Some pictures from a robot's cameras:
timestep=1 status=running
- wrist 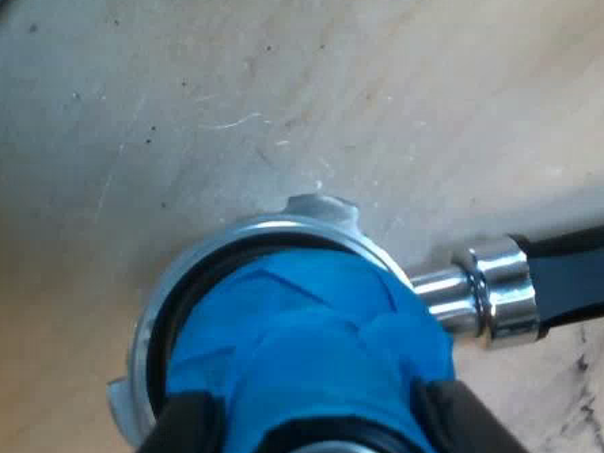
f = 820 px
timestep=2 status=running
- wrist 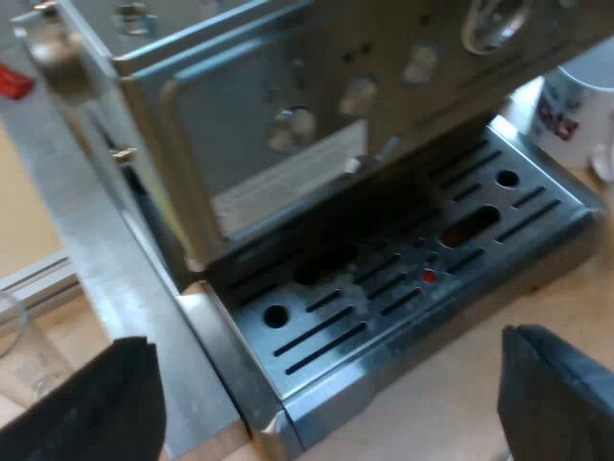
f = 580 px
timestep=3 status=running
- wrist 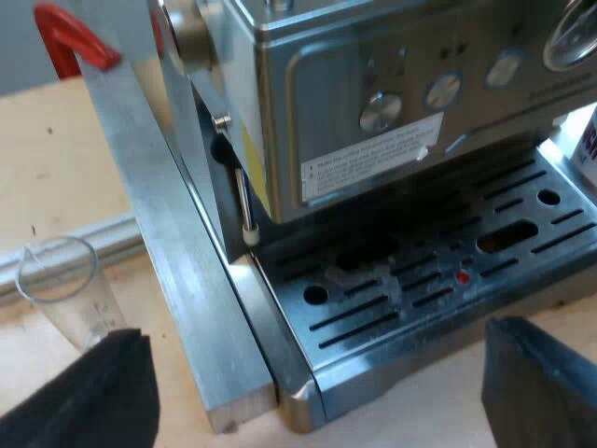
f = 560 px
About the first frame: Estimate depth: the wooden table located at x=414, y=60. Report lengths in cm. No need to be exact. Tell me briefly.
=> Approximately 21 centimetres.
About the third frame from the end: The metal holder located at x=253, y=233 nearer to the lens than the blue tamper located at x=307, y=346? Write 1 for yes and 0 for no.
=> 0
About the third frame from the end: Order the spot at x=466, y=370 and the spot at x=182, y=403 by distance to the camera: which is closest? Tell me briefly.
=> Looks like the spot at x=182, y=403.
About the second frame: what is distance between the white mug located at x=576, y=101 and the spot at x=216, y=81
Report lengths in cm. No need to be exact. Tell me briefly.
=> Approximately 41 centimetres.
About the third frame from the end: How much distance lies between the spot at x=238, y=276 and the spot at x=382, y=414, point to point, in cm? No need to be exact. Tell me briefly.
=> Just about 6 centimetres.
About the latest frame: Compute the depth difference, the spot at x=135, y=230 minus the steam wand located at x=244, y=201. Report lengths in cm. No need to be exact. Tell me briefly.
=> By about 11 centimetres.
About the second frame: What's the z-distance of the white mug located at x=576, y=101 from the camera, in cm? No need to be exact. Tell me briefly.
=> Its depth is about 49 centimetres.
